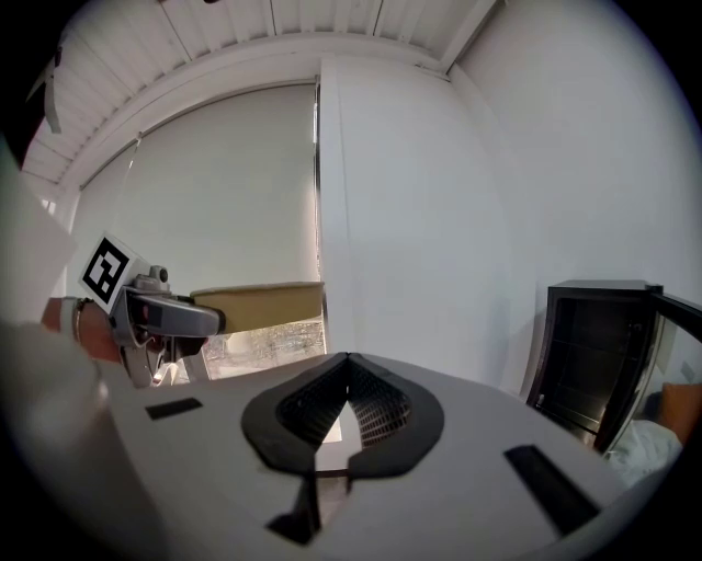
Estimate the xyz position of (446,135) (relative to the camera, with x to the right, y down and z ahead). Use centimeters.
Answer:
(54.2, -80.7, 69.4)

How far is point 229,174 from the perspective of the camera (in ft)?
2.529

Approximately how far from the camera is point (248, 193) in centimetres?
78.7

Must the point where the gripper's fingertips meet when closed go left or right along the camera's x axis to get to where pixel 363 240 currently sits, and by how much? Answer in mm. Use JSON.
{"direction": "right", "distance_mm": 53}

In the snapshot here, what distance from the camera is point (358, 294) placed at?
61.1cm

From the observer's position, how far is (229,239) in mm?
779

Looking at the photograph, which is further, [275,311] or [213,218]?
[213,218]

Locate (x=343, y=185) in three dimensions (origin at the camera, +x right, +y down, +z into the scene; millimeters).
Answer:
(-30, -362, 610)

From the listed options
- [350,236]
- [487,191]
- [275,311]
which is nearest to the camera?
[275,311]

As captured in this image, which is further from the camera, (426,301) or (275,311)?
(426,301)

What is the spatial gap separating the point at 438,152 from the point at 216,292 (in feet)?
3.366

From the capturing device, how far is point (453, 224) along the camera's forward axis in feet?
2.221

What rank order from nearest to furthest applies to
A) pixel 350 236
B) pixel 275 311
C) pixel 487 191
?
1. pixel 275 311
2. pixel 350 236
3. pixel 487 191

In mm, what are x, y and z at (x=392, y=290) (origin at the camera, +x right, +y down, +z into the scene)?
(157, 54, 630)

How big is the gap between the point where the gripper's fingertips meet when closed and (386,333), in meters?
0.565

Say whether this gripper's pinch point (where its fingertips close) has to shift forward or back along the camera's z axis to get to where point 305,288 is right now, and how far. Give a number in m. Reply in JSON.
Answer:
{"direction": "forward", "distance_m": 0.095}

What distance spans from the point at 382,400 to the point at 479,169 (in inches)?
46.87

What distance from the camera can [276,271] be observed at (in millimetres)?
807

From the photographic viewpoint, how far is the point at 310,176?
32.45 inches

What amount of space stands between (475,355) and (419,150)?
1.069m

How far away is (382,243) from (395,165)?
372 mm

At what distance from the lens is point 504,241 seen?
728mm

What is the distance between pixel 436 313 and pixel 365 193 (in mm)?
581

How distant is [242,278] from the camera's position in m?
0.789

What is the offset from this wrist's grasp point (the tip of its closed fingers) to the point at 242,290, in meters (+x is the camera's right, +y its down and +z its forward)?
(-0.100, -0.039, 0.041)

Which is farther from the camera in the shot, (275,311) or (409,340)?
(409,340)

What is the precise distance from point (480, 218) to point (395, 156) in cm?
53.3
